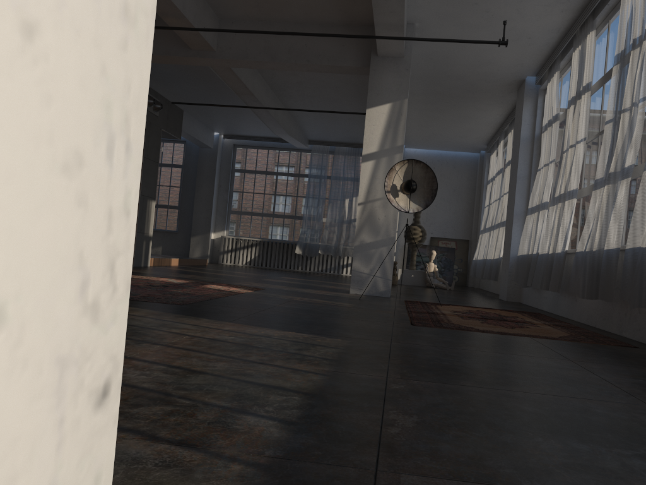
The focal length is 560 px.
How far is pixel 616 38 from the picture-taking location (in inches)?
257

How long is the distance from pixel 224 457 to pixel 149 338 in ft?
5.55

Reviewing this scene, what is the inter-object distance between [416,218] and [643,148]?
838cm

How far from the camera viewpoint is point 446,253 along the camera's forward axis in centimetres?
1667

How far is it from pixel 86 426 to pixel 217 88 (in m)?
12.8

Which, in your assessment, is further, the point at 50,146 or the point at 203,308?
the point at 203,308

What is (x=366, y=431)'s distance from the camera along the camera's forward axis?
5.39 ft

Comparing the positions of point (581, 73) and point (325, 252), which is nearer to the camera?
point (581, 73)

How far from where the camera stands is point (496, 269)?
1193 cm

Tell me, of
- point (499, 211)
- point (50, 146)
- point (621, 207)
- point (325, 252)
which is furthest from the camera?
point (325, 252)

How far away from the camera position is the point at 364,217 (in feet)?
26.6

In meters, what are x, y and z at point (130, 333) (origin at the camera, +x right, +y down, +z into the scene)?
(-1.16, 0.42, 2.99)

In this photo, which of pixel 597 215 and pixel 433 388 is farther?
pixel 597 215

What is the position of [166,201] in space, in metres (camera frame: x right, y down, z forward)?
(-5.67, -1.69, 17.61)

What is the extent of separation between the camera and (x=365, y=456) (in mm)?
1430

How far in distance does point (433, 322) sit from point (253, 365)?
277cm

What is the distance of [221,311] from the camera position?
174 inches

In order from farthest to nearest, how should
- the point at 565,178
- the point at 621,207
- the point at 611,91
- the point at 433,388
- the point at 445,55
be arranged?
the point at 445,55 → the point at 565,178 → the point at 611,91 → the point at 621,207 → the point at 433,388

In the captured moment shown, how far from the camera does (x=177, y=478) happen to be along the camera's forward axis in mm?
1193

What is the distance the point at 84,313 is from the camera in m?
0.34

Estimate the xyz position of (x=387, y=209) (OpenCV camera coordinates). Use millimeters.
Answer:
(581, -655, 8070)

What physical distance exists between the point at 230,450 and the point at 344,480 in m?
0.31

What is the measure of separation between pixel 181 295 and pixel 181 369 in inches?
127
